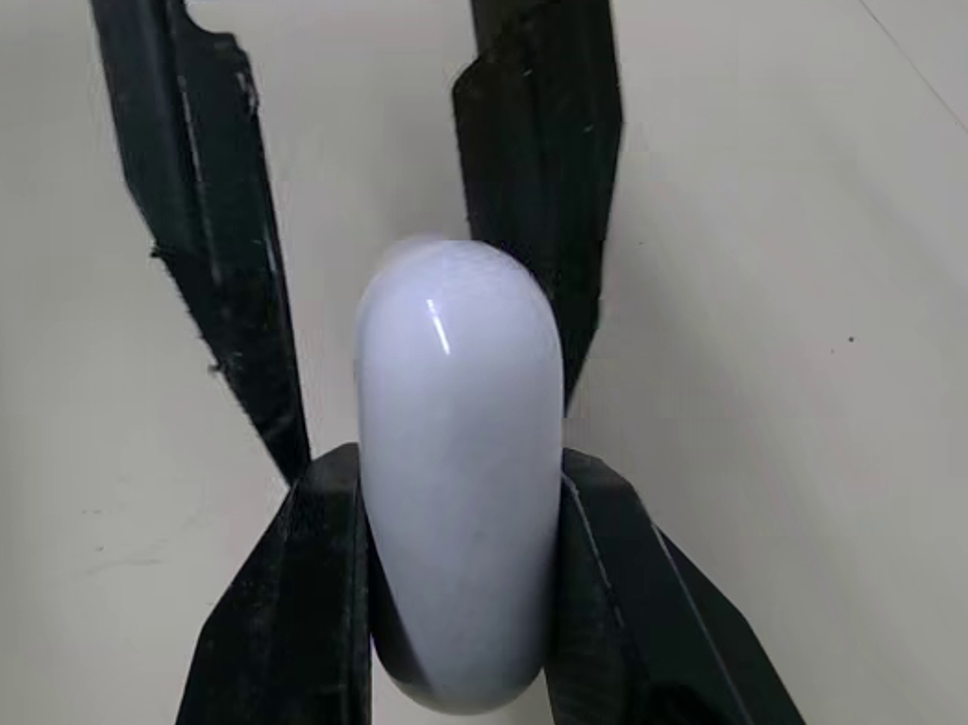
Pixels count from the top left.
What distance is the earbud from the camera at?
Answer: 6.5 centimeters
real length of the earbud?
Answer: 4.8 centimeters
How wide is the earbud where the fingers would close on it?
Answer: 1.9 centimeters
